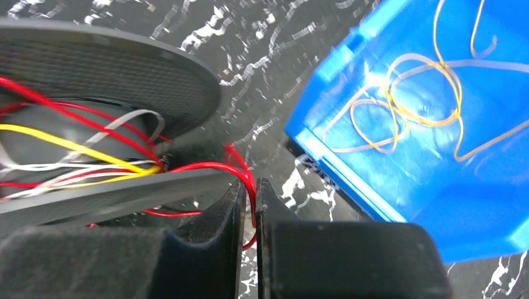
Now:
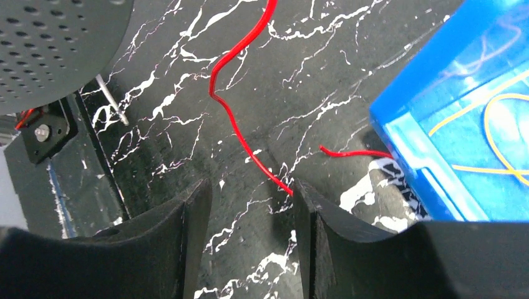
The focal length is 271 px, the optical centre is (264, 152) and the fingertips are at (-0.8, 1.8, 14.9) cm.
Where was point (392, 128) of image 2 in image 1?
[299, 138]
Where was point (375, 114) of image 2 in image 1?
[287, 131]
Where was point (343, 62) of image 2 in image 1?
[260, 97]
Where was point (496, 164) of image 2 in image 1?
[363, 142]
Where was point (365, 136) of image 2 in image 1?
[287, 143]
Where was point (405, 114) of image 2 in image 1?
[304, 128]
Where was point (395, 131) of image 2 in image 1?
[300, 139]
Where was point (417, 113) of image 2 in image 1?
[311, 124]
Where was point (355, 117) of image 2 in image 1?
[277, 132]
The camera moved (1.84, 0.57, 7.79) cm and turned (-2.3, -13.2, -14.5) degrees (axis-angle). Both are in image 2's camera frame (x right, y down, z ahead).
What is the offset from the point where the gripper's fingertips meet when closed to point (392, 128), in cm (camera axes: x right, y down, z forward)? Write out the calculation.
Match in image 1: (299, 138)
Lens distortion: small
With the camera's turn undone = (299, 138) rotated by (2.3, 13.2, 14.5) degrees = (369, 144)
Parallax in x = 369 - 392 = -23 px
Pixels from centre = 369 - 264 = 105 px
Depth = (focal length · move right - pixels from centre · move ahead) / parallax = (271 · 1.84 - 105 · 7.79) / (-23) = (498.64 - 817.95) / (-23) = -319.31 / (-23) = 13.9 cm
Right of the camera = (x - centre x) · depth / focal length = (392 - 264) · 13.9 / 271 = 6.6 cm
Down from the camera = (y - centre y) · depth / focal length = (128 - 152) · 13.9 / 271 = -1.2 cm
Offset = (right, down, depth) - fingertips = (6.6, -1.2, 13.9) - (-0.8, 1.8, 14.9) = (7.4, -3.0, -1.0) cm
If I closed now, would that point be between the fingertips? no
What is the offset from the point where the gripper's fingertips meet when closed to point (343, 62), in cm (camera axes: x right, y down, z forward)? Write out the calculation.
Match in image 1: (260, 97)
Lens distortion: small
With the camera's turn undone = (260, 97) rotated by (2.3, 13.2, 14.5) degrees = (339, 93)
Parallax in y = 93 - 62 = 31 px
Pixels from centre = 93 - 152 = -59 px
Depth = (focal length · move down - pixels from centre · move ahead) / parallax = (271 · 0.57 - (-59) · 7.79) / 31 = (154.47 - (-459.61)) / 31 = 614.08 / 31 = 19.8 cm
Right of the camera = (x - centre x) · depth / focal length = (343 - 264) · 19.8 / 271 = 5.8 cm
Down from the camera = (y - centre y) · depth / focal length = (62 - 152) · 19.8 / 271 = -6.6 cm
Offset = (right, down, depth) - fingertips = (5.8, -6.6, 19.8) - (-0.8, 1.8, 14.9) = (6.6, -8.4, 4.9) cm
If I closed now, would that point be between the fingertips? no
